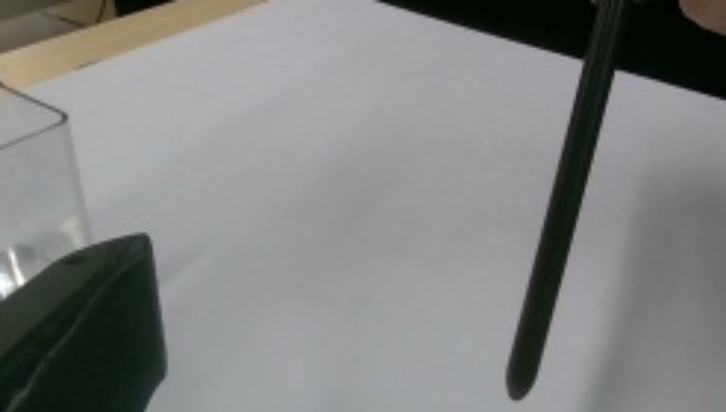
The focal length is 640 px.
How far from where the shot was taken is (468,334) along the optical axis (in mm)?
279

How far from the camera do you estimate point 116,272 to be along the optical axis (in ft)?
0.253

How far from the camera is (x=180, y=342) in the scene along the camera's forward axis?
0.864 ft

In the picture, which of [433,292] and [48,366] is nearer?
[48,366]

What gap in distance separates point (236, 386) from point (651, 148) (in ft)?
1.068

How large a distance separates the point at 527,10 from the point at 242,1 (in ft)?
1.874

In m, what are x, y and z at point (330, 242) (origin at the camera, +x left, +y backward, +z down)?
(0.016, -0.324, 0.019)

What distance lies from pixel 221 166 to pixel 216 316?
0.120m

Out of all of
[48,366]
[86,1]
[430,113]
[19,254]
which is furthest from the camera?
[86,1]

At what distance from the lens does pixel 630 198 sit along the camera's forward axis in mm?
378

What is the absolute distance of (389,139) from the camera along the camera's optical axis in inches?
16.26

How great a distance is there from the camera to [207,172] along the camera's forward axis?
0.367m

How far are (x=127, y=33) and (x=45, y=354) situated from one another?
0.558 meters

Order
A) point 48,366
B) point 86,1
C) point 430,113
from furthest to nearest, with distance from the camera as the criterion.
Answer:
point 86,1 → point 430,113 → point 48,366

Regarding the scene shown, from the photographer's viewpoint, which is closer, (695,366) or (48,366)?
(48,366)

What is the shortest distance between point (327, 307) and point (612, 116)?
0.961 ft

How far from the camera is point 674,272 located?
32.4 cm

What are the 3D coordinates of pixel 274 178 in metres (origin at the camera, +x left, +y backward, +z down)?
(0.050, -0.367, -0.016)

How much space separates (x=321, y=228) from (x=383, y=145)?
0.309 ft

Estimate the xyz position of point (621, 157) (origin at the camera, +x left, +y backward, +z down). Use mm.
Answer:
(-173, -416, -32)

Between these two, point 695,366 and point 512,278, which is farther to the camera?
point 512,278

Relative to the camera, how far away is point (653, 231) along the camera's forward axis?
35.1 cm

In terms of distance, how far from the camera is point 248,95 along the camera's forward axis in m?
0.447
